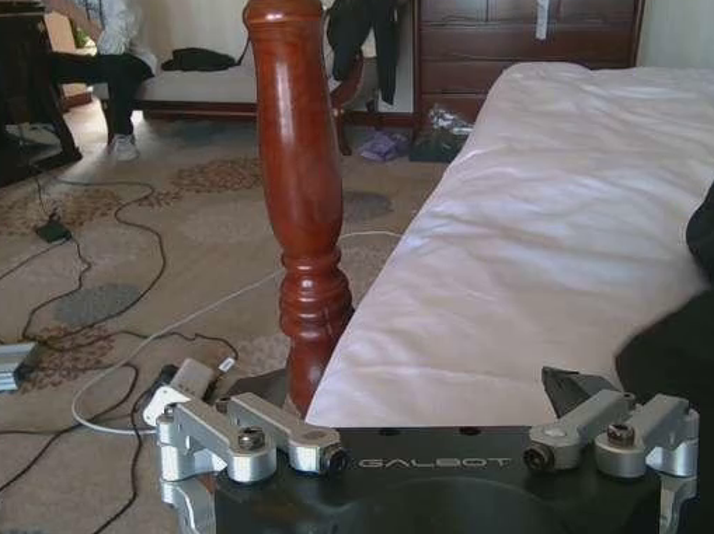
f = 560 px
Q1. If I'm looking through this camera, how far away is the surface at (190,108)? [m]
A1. about 3.31 meters

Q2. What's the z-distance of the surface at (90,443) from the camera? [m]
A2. about 1.19 meters

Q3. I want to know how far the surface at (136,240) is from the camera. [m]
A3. about 2.15 meters

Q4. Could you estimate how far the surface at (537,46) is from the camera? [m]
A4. about 2.80 meters

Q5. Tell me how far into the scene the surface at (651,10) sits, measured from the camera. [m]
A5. about 2.97 meters

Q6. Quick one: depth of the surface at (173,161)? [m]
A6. about 3.13 meters

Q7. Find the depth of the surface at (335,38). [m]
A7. about 2.83 meters

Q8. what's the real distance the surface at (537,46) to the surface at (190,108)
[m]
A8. about 2.01 meters

